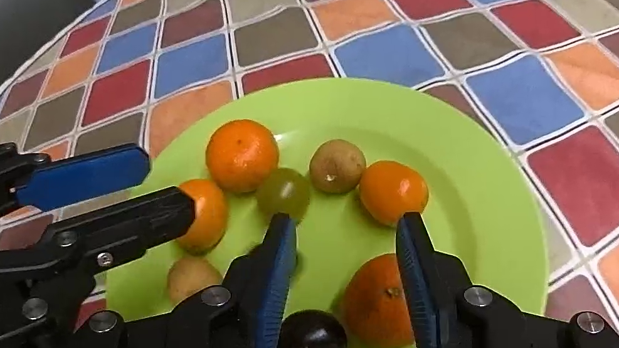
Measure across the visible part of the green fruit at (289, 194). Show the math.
Real span ≈ 2.7 cm
Endpoints: (256, 190), (310, 198)
Apparent span = √((310 - 256)² + (198 - 190)²) = 55 px
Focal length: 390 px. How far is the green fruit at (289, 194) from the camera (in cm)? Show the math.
Depth = focal length × real span / apparent span = 390 × 2.7 / 55 = 19.1 cm
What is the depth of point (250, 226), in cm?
19.5
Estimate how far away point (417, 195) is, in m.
0.175
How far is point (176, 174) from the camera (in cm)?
20.8
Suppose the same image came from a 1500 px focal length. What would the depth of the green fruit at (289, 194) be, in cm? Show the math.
Depth = focal length × real span / apparent span = 1500 × 2.7 / 55 = 73.6 cm
